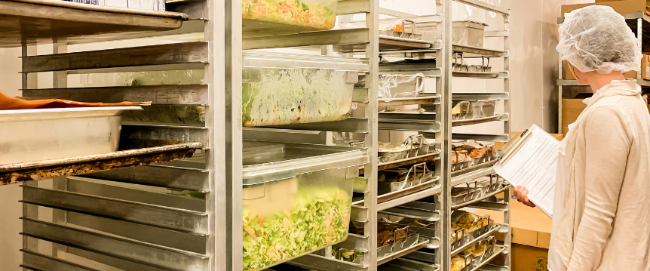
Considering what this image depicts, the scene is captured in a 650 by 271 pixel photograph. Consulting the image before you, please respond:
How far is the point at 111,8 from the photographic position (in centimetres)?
117

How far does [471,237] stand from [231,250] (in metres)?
1.77

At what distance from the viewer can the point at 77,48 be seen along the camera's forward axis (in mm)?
1991

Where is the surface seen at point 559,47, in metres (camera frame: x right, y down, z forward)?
(0.92, -0.34, 2.11)

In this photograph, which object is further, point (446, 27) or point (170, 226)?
point (446, 27)

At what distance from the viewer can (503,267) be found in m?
3.32

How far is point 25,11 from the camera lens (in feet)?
3.40

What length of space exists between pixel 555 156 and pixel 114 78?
1.76 meters

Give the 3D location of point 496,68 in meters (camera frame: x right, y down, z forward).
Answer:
(1.37, -0.54, 4.32)

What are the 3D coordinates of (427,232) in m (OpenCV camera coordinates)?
(0.50, 0.46, 2.60)

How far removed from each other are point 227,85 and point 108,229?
27.5 inches

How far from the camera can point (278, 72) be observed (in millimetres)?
1653

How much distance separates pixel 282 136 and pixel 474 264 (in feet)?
4.49

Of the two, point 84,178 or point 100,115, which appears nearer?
point 100,115

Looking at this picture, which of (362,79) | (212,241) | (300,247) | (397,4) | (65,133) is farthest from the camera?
(397,4)

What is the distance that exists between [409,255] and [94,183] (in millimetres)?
1520

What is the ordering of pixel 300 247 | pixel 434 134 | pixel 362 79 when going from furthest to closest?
pixel 434 134 > pixel 362 79 > pixel 300 247

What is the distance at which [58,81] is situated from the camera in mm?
1821

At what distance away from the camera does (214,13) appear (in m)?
1.35

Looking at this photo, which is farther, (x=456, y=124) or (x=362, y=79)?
(x=456, y=124)

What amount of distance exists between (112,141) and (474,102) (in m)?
2.08

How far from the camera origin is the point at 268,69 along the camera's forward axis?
5.31 feet

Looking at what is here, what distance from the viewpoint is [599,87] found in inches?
80.3
